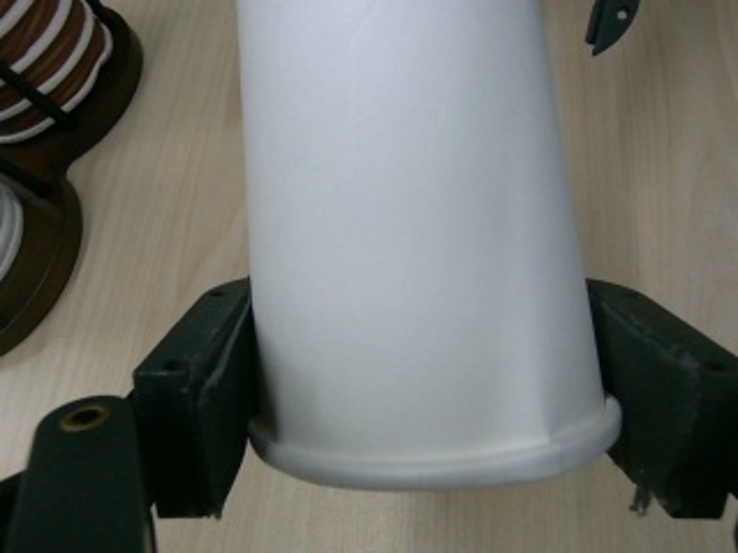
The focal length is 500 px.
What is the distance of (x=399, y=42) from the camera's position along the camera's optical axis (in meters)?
0.07

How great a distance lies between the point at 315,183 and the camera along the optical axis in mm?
73

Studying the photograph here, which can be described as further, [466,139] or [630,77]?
[630,77]

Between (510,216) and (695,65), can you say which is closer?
(510,216)

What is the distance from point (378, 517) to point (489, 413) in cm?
10.5

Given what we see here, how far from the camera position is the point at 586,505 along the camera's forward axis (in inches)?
5.56

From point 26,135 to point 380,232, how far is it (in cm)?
25.3

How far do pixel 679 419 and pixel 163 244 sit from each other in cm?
20.5

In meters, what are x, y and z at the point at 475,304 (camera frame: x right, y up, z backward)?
(0.015, -0.004, -0.069)

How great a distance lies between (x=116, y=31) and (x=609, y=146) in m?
0.25

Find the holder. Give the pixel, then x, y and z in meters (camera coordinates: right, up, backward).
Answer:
(35, 230), at (-0.151, 0.021, -0.228)

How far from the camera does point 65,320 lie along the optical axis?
21.9cm

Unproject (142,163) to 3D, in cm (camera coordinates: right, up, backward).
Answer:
(-10.9, 5.5, -24.3)

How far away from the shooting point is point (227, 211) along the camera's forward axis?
21.7 centimetres

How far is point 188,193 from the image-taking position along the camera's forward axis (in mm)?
228

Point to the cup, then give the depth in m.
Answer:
(408,230), 0.069 m

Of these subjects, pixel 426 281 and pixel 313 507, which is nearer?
pixel 426 281

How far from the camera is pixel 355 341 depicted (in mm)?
70

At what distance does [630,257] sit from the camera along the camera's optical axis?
0.16 meters
